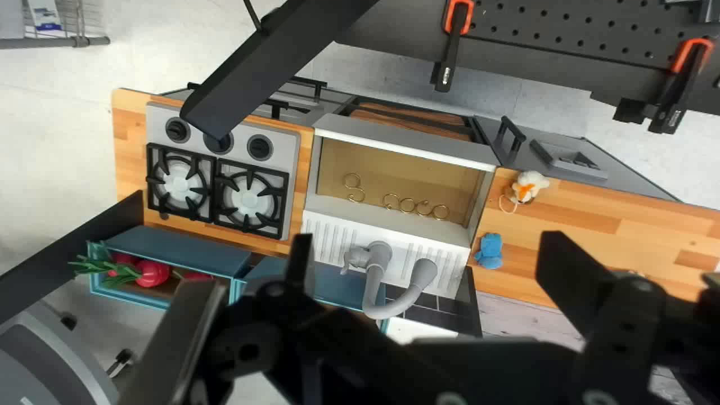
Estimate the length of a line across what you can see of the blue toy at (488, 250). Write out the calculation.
True span ≈ 6.7 cm
Opposite edges: (488, 233), (488, 269)
Span in pixels = 269 − 233 = 36 px
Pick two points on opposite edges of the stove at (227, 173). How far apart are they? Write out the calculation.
True span ≈ 29.0 cm
Opposite edges: (148, 157), (294, 187)
Span in pixels = √((294 − 148)² + (187 − 157)²) = 149 px
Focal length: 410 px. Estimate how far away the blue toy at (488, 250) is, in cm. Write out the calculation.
Depth = focal length × true span / span in pixels = 410 × 6.7 / 36 = 76.3 cm
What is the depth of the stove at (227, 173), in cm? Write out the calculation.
Depth = focal length × true span / span in pixels = 410 × 29.0 / 149 = 79.8 cm
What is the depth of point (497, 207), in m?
0.735
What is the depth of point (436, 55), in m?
0.555
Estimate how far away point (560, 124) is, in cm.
120.4
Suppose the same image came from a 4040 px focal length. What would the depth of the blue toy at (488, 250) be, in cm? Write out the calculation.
Depth = focal length × true span / span in pixels = 4040 × 6.7 / 36 = 751.9 cm
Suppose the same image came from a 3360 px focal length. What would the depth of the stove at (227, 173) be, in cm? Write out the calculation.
Depth = focal length × true span / span in pixels = 3360 × 29.0 / 149 = 654.0 cm
